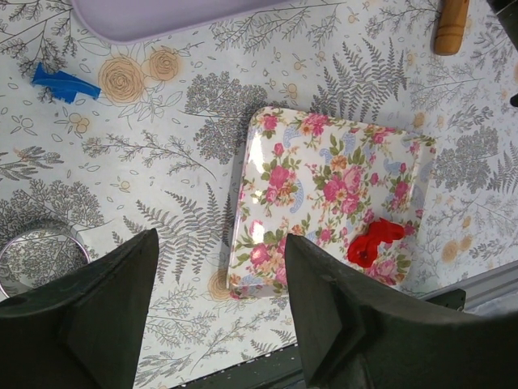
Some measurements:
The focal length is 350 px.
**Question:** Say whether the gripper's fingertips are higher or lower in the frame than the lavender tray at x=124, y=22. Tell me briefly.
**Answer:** The gripper's fingertips are lower in the frame.

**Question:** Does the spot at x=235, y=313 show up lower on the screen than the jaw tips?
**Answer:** Yes.

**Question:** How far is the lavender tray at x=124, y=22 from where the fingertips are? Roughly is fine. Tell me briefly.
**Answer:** Around 23 centimeters, I'd say.

